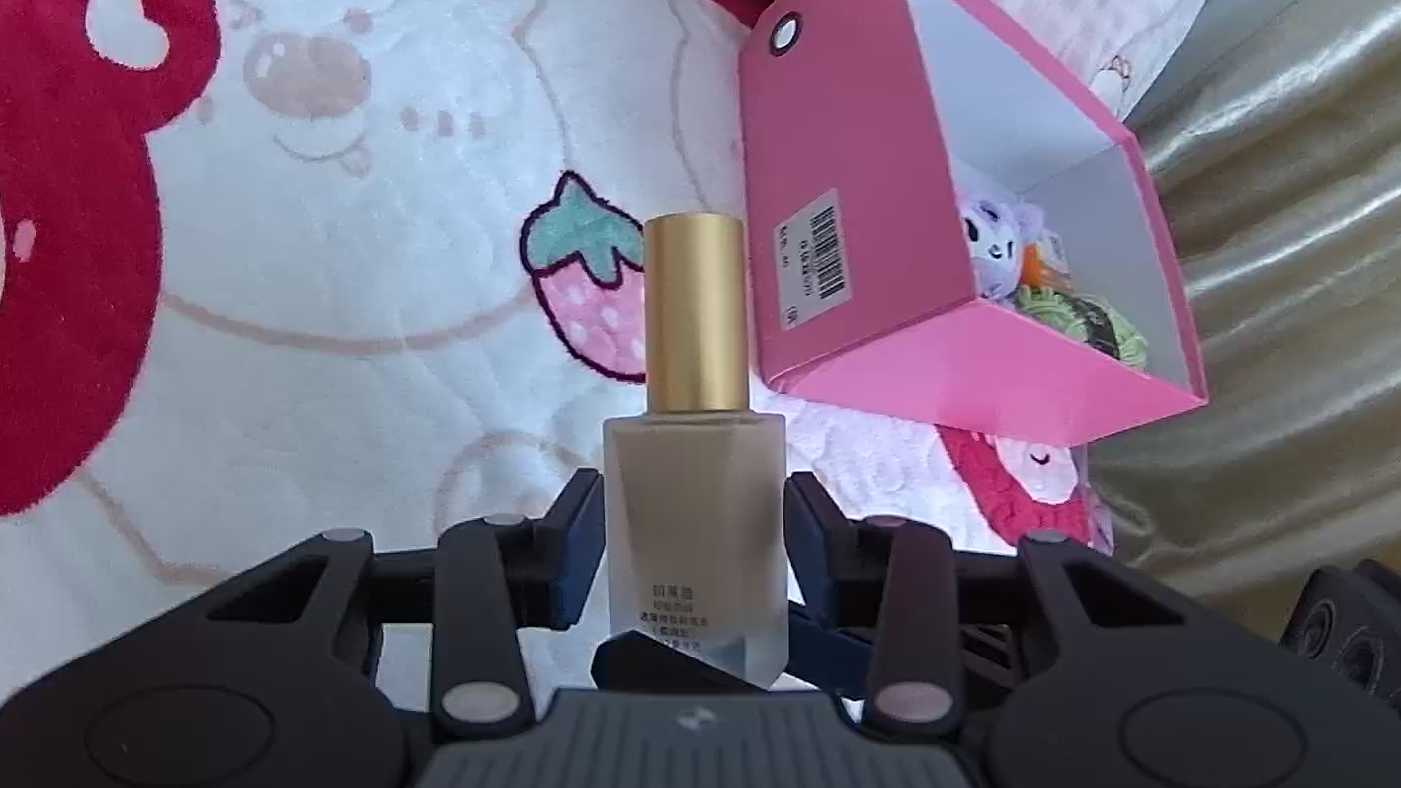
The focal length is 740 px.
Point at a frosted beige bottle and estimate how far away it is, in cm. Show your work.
Position in the image: (698, 569)
Endpoints: (604, 451), (784, 448)
Apparent span = √((784 - 604)² + (451 - 448)²) = 180 px
Physical span ≈ 3.7 cm
Distance = focal length · physical span / apparent span = 740 · 3.7 / 180 = 15.2 cm
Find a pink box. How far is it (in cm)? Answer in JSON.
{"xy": [879, 65], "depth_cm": 28.1}
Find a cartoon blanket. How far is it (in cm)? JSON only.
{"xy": [265, 225], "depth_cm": 20.2}
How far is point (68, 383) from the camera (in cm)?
14.7
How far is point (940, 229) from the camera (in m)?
0.240
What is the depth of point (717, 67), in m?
0.358
